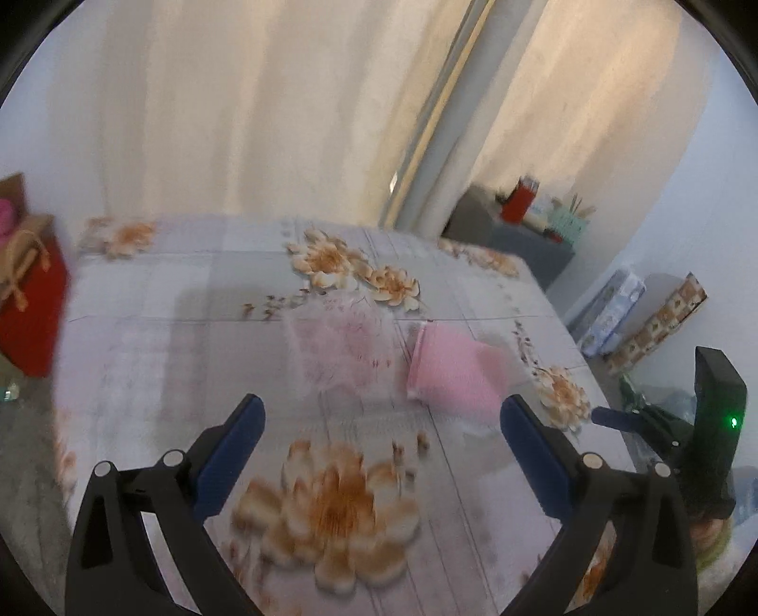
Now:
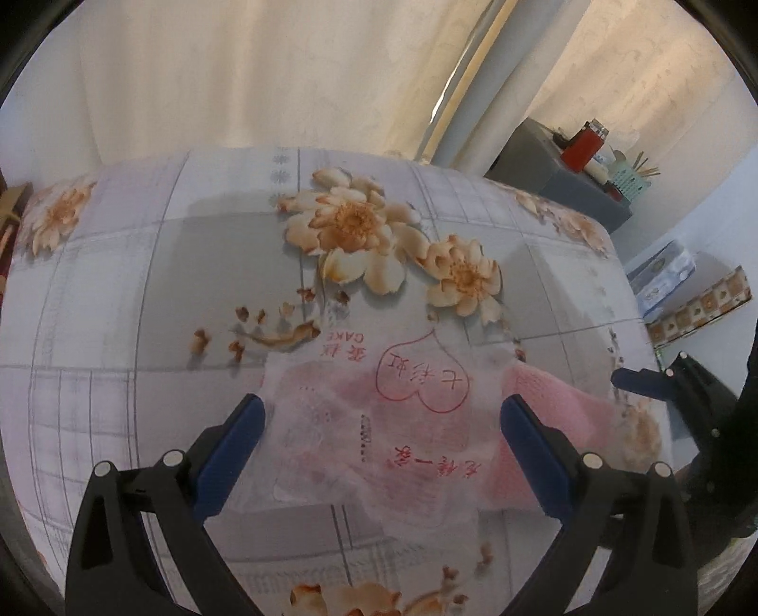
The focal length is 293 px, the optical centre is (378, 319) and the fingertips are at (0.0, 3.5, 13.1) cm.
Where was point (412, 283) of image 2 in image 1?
[362, 288]
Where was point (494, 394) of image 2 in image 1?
[410, 339]
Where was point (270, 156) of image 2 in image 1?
[279, 222]
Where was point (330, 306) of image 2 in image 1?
[317, 296]
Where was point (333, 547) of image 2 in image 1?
[317, 415]
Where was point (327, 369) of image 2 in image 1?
[313, 318]
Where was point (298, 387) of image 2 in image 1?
[302, 328]
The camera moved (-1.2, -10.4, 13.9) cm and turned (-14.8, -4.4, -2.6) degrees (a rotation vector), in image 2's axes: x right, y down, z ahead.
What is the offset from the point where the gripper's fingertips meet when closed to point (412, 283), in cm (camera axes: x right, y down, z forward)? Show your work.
Match in image 1: (362, 288)
Lens distortion: small
Without the rotation = (362, 288) rotated by (14.8, 4.4, 2.6) degrees = (388, 207)
Shift in y = 207 - 283 = -76 px
Pixels from centre = 207 - 319 = -112 px
Depth = (focal length * move down - pixels from centre * move ahead) / shift = (293 * (-10.4) - (-112) * 13.9) / (-76) = (-3047.2 - (-1556.8)) / (-76) = -1490.4 / (-76) = 19.6 cm
Right of the camera = (x - centre x) * depth / focal length = (412 - 378) * 19.6 / 293 = 2.3 cm
Down from the camera = (y - centre y) * depth / focal length = (283 - 319) * 19.6 / 293 = -2.4 cm
From the fingertips = (right, down, depth) - fingertips = (2.3, -2.4, 19.6) - (0.0, 3.5, 13.1) = (2.3, -5.9, 6.5) cm
Would the fingertips close on that exact spot? no
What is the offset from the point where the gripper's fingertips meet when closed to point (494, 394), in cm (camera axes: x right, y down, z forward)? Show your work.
Match in image 1: (410, 339)
Lens distortion: small
Without the rotation = (410, 339) rotated by (14.8, 4.4, 2.6) degrees = (435, 264)
Shift in y = 264 - 394 = -130 px
Pixels from centre = 264 - 319 = -55 px
Depth = (focal length * move down - pixels from centre * move ahead) / shift = (293 * (-10.4) - (-55) * 13.9) / (-130) = (-3047.2 - (-764.5)) / (-130) = -2282.7 / (-130) = 17.6 cm
Right of the camera ≈ 7.6 cm
Down from the camera ≈ 4.9 cm
From the fingertips = (right, down, depth) - fingertips = (7.6, 4.9, 17.6) - (0.0, 3.5, 13.1) = (7.6, 1.4, 4.5) cm
Would the fingertips close on that exact spot? no
